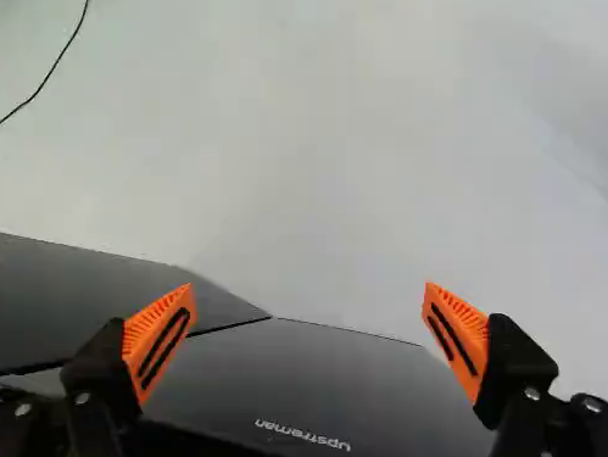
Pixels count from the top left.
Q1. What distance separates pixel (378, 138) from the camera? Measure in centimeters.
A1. Measured from the camera, pixel (378, 138) is 108.5 centimeters away.

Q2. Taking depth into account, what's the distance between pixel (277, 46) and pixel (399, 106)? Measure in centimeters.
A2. From pixel (277, 46) to pixel (399, 106) it is 60.9 centimeters.

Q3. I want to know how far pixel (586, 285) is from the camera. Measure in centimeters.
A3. The camera is separated from pixel (586, 285) by 85.4 centimeters.

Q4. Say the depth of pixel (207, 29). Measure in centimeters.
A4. The distance between the lens and pixel (207, 29) is 137.0 centimeters.

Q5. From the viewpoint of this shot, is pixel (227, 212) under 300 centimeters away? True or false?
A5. True

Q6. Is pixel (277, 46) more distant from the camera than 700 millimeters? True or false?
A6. True

